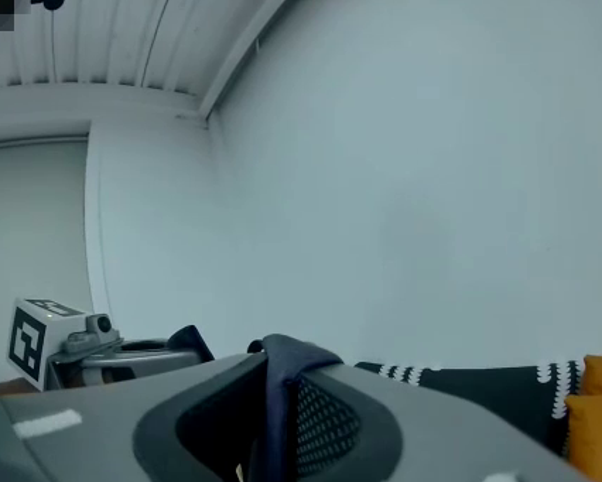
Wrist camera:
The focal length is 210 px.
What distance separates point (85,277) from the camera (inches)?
roughly 43.3 inches
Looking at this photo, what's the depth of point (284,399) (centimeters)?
roughly 7.7 centimeters
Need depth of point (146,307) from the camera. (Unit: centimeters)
roughly 126.3 centimeters
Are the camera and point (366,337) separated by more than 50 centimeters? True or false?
true
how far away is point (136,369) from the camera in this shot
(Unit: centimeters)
roughly 12.4 centimeters
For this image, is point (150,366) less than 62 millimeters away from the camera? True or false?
false
